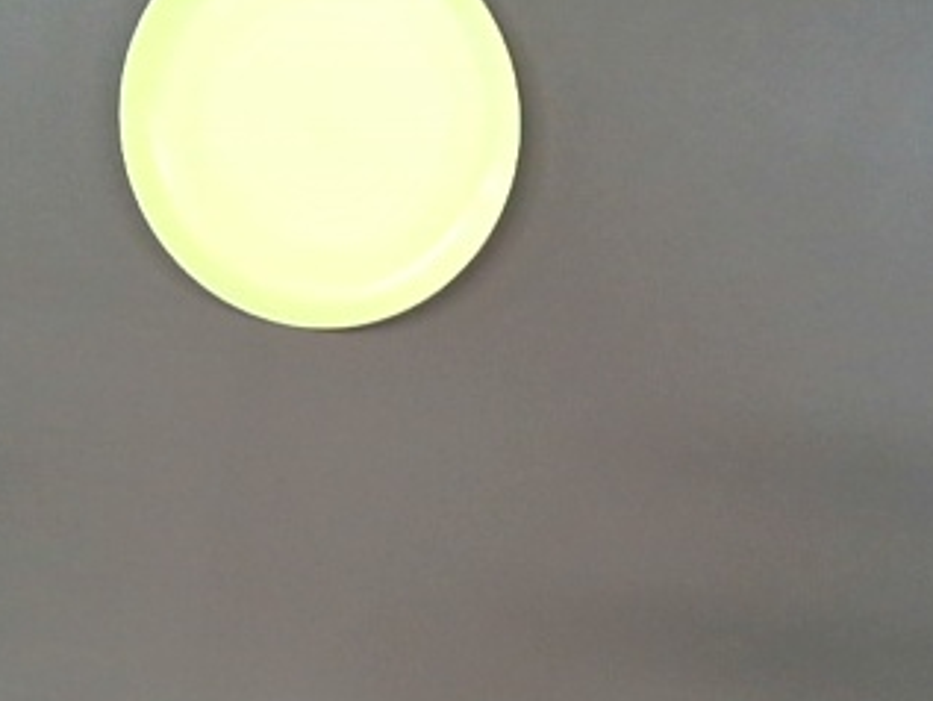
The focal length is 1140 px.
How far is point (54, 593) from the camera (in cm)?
62.6
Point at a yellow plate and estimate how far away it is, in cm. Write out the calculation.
Position in the image: (319, 116)
Endpoints: (119, 119), (519, 119)
Apparent span = 519 − 119 = 400 px
Physical span ≈ 18.7 cm
Distance = focal length × physical span ÷ apparent span = 1140 × 18.7 ÷ 400 = 53.3 cm
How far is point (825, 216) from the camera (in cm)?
54.5
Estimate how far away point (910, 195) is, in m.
0.541
